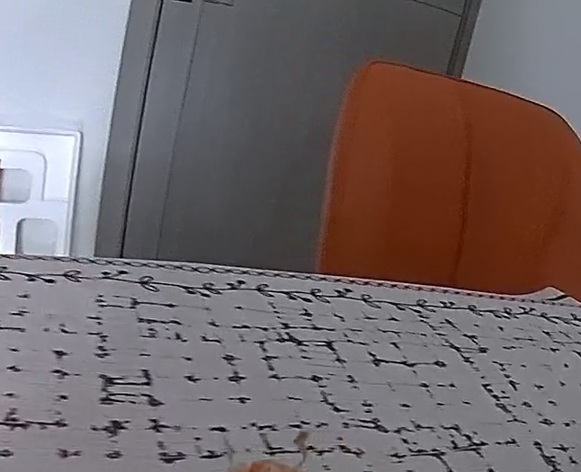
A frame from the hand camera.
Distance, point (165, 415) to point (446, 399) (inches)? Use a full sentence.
Between point (165, 415) and point (446, 399), the distance is 6 inches.
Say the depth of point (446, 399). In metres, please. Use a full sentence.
Seen from the camera, point (446, 399) lies at a depth of 0.36 metres.
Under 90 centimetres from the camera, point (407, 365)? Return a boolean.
true
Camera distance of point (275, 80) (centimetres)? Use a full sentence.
From the lens, point (275, 80) is about 164 centimetres away.
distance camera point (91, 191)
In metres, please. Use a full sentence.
Point (91, 191) sits 1.61 metres from the camera.
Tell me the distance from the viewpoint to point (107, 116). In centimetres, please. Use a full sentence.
Point (107, 116) appears at a camera distance of 156 centimetres.
